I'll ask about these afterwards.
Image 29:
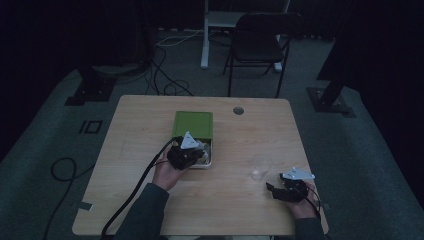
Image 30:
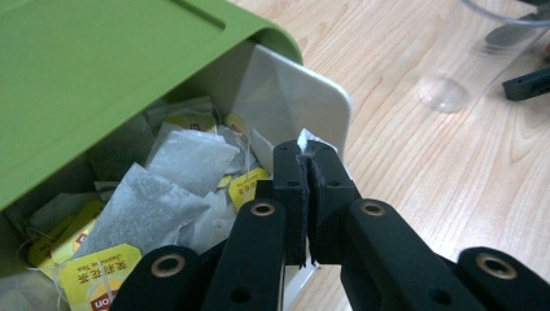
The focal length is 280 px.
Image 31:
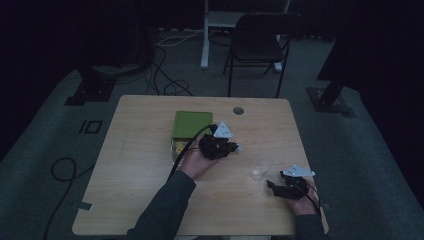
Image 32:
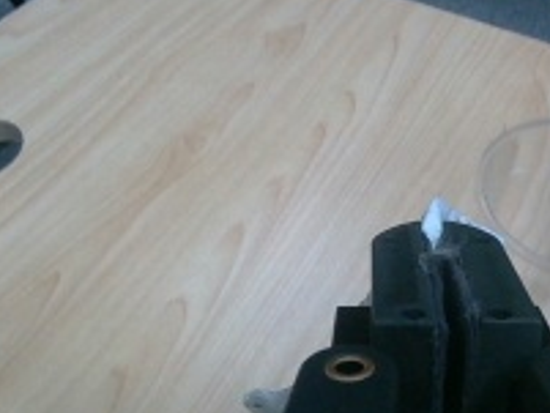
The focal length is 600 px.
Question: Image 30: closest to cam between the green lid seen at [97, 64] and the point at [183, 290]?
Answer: point at [183, 290]

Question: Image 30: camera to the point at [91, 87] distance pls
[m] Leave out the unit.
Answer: 0.102

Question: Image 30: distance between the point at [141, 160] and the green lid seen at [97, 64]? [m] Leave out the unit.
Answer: 0.063

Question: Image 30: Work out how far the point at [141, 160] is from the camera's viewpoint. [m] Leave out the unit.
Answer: 0.159

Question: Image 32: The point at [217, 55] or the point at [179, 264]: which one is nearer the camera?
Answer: point at [179, 264]

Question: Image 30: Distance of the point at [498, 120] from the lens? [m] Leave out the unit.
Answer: 0.246

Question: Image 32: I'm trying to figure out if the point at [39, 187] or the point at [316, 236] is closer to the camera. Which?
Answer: point at [316, 236]

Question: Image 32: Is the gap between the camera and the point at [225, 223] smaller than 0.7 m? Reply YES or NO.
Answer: YES

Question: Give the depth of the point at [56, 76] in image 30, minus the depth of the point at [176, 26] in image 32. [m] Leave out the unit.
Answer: -0.328

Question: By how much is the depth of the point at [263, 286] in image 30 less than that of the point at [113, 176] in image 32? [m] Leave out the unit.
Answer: 0.302

